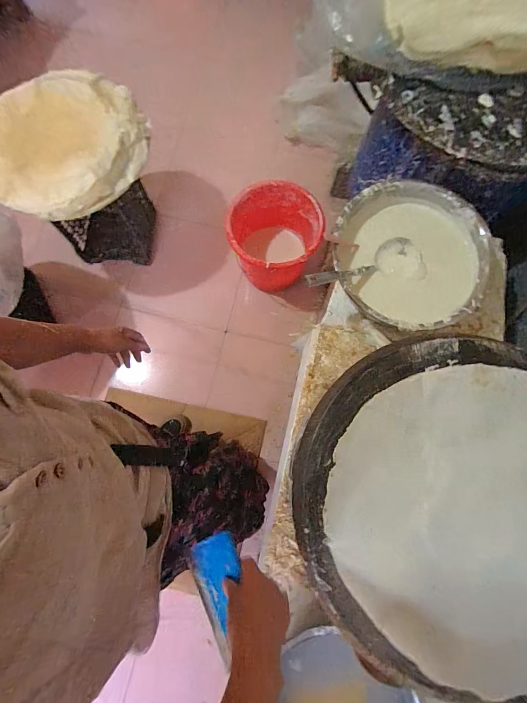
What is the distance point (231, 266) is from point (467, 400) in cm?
123.5

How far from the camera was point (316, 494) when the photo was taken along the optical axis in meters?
0.50

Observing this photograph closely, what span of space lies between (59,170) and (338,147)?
1.22 meters

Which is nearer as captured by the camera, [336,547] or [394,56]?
[336,547]

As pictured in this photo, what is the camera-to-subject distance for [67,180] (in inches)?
41.41

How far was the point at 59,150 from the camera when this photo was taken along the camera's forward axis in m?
1.10

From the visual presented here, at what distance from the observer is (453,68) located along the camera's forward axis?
775 mm

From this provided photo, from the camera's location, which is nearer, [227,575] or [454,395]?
[227,575]

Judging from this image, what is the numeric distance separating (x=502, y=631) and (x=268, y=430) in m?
0.99

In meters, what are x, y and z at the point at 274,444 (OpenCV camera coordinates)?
(0.048, 0.401, 1.354)

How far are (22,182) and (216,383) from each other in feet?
3.19

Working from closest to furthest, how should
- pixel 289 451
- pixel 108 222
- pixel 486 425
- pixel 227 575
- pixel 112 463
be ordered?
1. pixel 112 463
2. pixel 227 575
3. pixel 486 425
4. pixel 289 451
5. pixel 108 222

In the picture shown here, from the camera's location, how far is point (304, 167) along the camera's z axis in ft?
5.88

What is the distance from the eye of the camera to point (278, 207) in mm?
1362

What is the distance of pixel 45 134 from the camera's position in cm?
111.5

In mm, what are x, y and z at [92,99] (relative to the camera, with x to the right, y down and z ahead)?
(-573, -836, 1149)

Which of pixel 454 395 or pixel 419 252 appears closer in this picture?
pixel 454 395

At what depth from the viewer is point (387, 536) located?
1.588ft

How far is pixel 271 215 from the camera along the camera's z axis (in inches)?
55.27

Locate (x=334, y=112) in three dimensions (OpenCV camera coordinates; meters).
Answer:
(0.327, -1.075, 1.566)

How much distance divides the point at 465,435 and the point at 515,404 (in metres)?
0.10

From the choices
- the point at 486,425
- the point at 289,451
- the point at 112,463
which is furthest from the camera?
the point at 289,451

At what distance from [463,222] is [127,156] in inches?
40.33
